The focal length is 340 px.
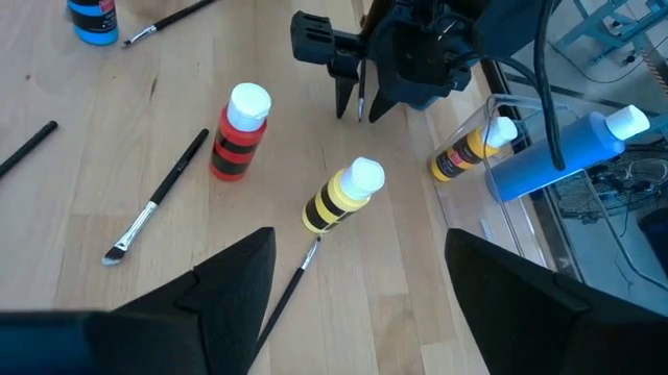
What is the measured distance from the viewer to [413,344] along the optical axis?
31.1cm

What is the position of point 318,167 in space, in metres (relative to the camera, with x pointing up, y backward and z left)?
(0.018, -0.349, 0.014)

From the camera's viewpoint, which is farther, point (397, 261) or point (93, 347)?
point (397, 261)

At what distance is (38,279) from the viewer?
221 millimetres

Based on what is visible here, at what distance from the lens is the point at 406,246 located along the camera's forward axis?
35.3 centimetres

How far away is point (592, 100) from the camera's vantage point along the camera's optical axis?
275.3 cm

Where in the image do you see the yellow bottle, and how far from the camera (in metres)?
(471,154), 0.362 metres

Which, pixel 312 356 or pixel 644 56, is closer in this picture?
pixel 312 356

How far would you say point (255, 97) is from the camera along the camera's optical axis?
0.753 feet

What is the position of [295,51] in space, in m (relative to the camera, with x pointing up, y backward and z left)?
(0.113, -0.288, 0.031)

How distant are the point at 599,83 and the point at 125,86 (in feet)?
12.317

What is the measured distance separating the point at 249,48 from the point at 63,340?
0.387m

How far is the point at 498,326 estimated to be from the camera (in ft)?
0.258

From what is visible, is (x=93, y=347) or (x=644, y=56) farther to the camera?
(x=644, y=56)

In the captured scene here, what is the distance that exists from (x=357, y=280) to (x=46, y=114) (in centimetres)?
29.1

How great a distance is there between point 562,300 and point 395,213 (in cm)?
30.4

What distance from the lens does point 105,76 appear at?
0.968 ft

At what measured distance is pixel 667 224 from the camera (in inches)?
84.12
